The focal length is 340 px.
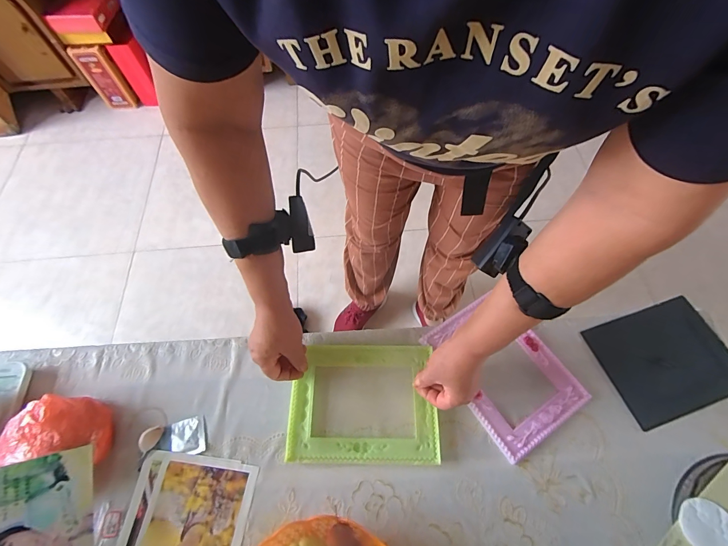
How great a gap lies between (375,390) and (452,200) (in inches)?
14.30

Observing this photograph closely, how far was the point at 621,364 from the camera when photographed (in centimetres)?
51.7

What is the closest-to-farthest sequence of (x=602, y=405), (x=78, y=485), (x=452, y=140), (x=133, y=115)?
1. (x=452, y=140)
2. (x=78, y=485)
3. (x=602, y=405)
4. (x=133, y=115)

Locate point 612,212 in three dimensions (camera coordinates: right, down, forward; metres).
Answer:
(0.193, -0.047, 0.263)

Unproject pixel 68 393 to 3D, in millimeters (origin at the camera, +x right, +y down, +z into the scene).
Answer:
(-445, 181, 509)

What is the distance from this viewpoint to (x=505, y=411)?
1.604ft

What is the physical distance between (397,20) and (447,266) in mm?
681

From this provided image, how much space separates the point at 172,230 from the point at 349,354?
3.415 ft

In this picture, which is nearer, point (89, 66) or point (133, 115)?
point (89, 66)

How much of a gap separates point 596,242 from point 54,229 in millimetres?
1654

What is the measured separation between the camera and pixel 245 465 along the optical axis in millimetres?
466

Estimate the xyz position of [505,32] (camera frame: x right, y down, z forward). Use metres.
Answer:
(0.073, -0.125, 0.176)

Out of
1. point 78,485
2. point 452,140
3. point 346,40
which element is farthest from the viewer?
point 78,485

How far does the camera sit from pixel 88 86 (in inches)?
57.87

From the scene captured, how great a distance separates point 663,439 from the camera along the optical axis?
1.565ft

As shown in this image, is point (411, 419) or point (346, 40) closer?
point (346, 40)

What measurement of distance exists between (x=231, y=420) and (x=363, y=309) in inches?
22.34

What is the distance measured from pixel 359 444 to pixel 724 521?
1.431 ft

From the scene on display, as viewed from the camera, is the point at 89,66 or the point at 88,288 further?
the point at 89,66

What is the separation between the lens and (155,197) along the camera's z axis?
130.1cm

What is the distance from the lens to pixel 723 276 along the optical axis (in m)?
1.150

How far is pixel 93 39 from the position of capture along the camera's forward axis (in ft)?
4.186

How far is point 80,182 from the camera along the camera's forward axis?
135.5 centimetres
